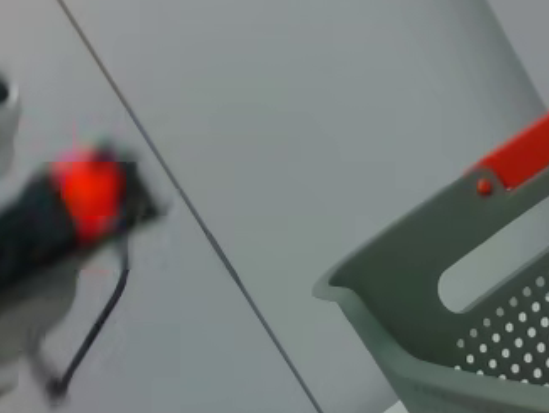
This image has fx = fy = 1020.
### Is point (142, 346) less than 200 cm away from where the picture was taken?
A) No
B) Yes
B) Yes

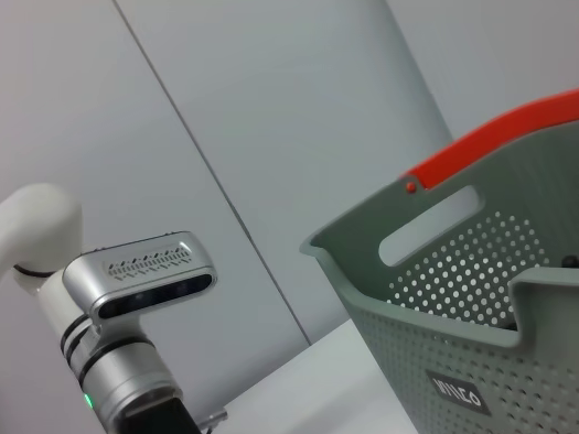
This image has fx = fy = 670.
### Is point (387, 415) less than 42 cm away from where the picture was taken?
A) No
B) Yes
A) No

